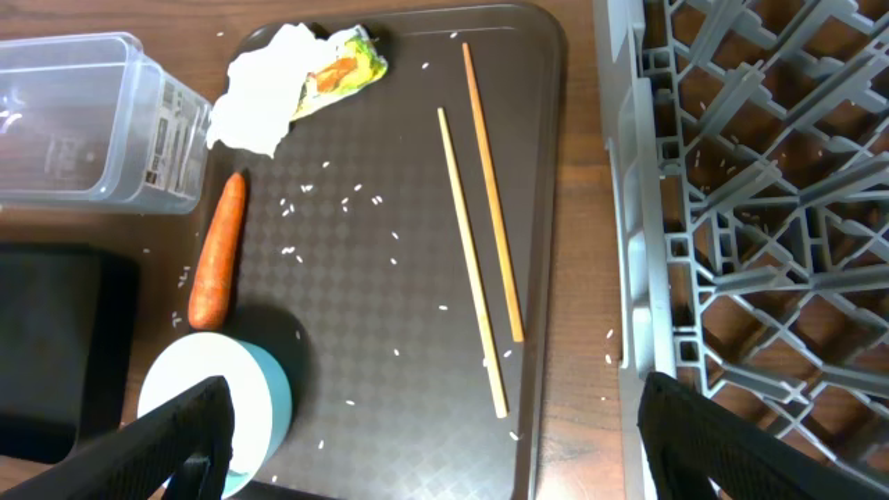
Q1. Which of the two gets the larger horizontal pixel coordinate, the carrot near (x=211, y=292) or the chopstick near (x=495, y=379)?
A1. the chopstick

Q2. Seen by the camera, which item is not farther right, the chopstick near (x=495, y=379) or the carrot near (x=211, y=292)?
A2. the carrot

